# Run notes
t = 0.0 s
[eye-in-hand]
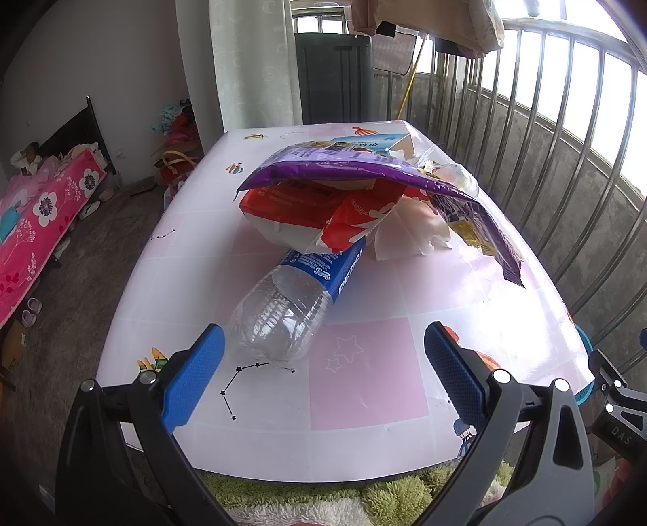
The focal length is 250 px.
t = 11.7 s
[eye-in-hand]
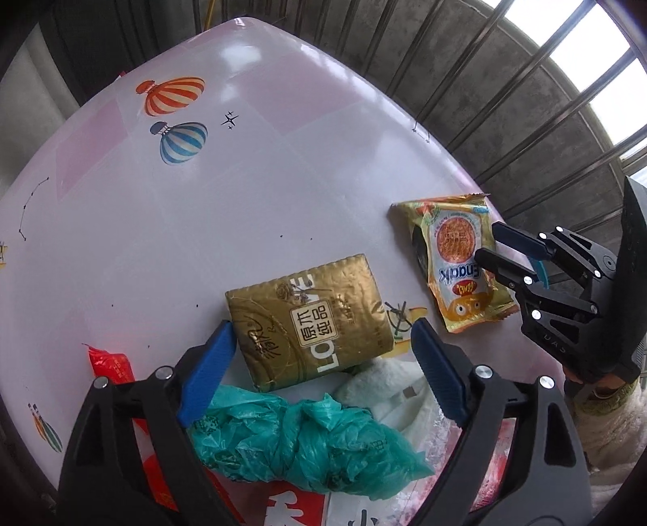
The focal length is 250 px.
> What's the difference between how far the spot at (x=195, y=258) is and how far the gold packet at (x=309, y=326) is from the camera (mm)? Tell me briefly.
The gap is 23 millimeters.
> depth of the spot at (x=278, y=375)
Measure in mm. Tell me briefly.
104 millimeters, roughly.
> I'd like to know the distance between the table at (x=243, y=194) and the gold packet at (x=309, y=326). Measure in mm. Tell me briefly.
My estimate is 93 millimeters.
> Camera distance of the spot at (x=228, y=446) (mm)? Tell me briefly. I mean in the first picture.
Looks like 144 millimeters.
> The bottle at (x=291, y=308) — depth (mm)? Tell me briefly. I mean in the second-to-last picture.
Depth: 171 millimeters.
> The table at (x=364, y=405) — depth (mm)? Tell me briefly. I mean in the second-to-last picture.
Roughly 170 millimeters.
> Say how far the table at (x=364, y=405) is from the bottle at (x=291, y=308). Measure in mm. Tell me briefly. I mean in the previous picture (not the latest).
I get 97 millimeters.
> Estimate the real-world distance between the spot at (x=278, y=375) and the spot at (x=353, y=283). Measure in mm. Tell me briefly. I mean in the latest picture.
About 57 millimeters apart.
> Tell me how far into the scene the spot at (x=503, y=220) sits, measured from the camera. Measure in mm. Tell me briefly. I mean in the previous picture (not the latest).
316 millimeters from the camera.
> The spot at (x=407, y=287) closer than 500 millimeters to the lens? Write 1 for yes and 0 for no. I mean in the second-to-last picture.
1
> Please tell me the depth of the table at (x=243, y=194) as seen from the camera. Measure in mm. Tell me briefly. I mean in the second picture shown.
Approximately 149 millimeters.
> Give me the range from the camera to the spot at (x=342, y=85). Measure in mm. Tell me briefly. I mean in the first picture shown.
Its depth is about 895 millimeters.
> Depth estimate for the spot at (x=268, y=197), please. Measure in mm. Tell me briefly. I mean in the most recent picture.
152 millimeters from the camera.
